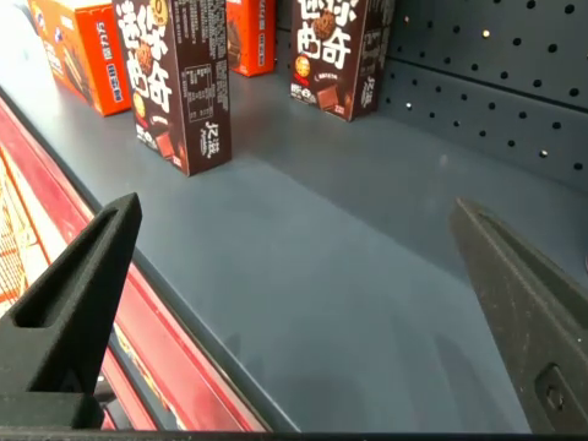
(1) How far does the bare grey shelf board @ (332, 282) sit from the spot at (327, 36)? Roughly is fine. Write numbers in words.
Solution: thirty-one centimetres
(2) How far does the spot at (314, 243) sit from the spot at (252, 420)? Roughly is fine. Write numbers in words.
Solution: thirteen centimetres
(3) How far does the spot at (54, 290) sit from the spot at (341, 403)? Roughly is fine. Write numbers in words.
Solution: fifteen centimetres
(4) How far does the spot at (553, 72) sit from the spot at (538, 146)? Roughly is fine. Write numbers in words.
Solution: six centimetres
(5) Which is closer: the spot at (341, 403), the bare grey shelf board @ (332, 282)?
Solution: the spot at (341, 403)
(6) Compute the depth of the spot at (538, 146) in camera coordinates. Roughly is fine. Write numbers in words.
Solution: thirty-eight centimetres
